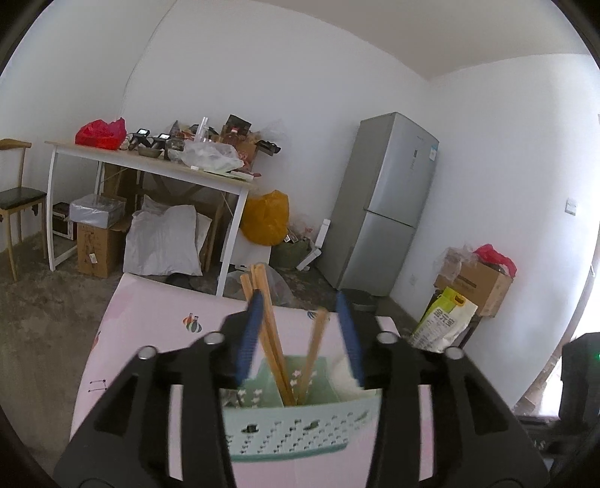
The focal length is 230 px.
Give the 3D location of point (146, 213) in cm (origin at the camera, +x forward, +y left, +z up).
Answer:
(108.2, 87.1, 15.0)

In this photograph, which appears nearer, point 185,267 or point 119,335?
point 119,335

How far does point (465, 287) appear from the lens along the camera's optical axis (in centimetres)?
110.3

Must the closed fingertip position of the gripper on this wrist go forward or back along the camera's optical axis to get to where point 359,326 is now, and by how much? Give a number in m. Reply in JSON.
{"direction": "back", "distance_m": 0.046}

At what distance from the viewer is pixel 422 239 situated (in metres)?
1.898

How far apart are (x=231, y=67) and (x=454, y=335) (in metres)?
2.683

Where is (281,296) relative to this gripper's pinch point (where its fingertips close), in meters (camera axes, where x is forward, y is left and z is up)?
(1.243, 0.120, -0.308)

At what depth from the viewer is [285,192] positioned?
210.4 centimetres

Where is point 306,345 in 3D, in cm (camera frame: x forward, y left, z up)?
(42.1, -1.0, -20.7)

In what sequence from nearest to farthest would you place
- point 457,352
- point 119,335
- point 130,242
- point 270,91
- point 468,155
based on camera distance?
point 457,352 → point 119,335 → point 130,242 → point 468,155 → point 270,91

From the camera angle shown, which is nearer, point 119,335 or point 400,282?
point 119,335

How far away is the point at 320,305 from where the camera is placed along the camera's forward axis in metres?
1.630

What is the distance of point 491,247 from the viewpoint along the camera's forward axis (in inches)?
41.22

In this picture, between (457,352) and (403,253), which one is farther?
(403,253)

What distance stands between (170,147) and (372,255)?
1668 mm

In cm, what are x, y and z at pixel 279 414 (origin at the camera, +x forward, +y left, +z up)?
(13.8, 1.7, -13.2)

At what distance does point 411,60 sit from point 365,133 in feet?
4.069

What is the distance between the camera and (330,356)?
1.329 ft

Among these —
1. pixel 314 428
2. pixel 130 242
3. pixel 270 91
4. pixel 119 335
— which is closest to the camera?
pixel 314 428

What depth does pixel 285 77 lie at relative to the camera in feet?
5.889

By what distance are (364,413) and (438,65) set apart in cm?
294.5

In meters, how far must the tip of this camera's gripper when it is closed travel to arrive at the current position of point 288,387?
0.110

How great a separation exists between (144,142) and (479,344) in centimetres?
257.2

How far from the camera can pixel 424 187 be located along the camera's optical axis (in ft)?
6.009

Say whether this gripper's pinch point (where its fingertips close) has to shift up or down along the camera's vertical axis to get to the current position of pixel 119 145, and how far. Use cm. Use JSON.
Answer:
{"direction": "up", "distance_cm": 49.5}

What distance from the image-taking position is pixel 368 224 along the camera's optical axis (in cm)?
177.5

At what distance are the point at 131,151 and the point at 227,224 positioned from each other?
90.4 cm
